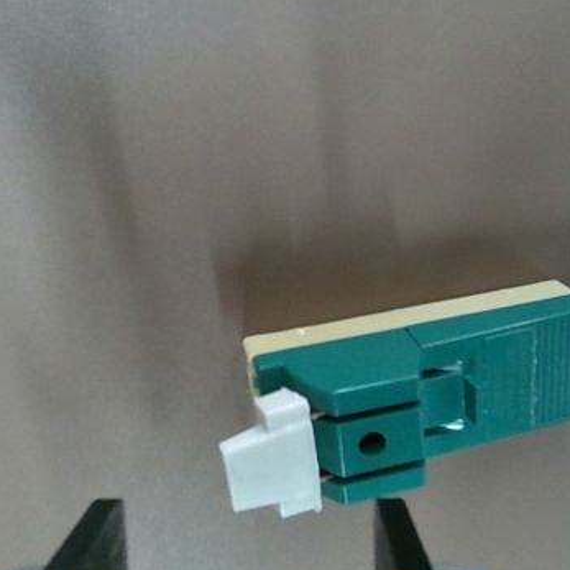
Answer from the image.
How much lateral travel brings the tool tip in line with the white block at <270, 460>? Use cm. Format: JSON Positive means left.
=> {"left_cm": -0.5}
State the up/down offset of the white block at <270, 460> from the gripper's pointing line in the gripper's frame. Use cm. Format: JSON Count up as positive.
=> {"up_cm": 1.3}
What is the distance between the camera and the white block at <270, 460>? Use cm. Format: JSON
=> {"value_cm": 18.1}
